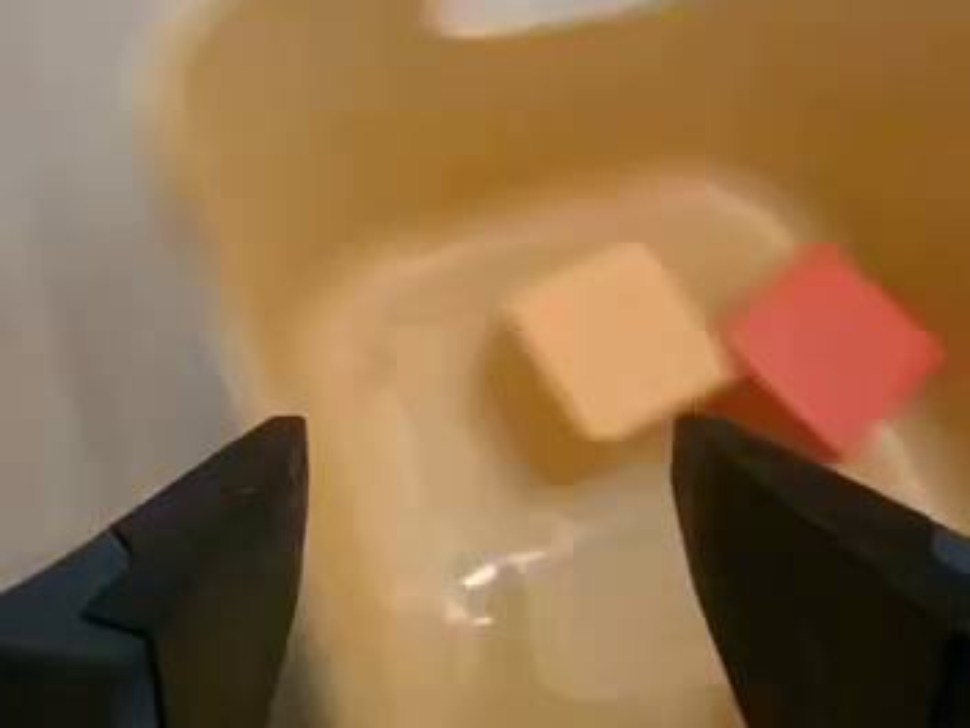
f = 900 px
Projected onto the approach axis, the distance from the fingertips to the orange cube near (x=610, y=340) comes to 4.2 cm.
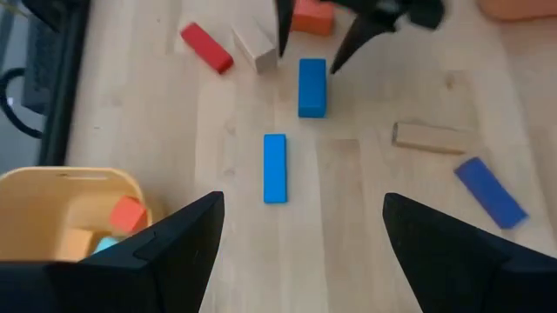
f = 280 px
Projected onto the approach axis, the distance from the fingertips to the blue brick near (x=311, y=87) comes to 21.5 cm.
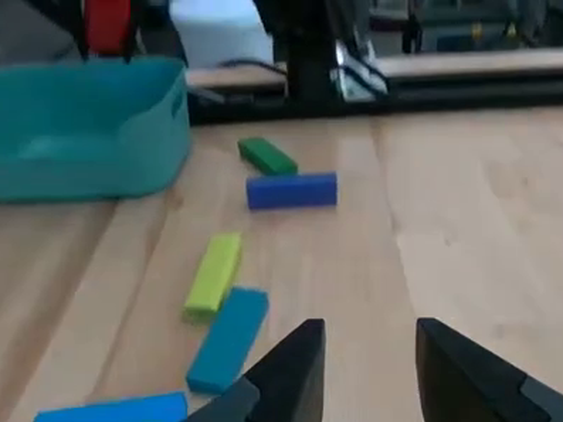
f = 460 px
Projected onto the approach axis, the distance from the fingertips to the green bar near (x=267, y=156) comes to 34.3 cm.
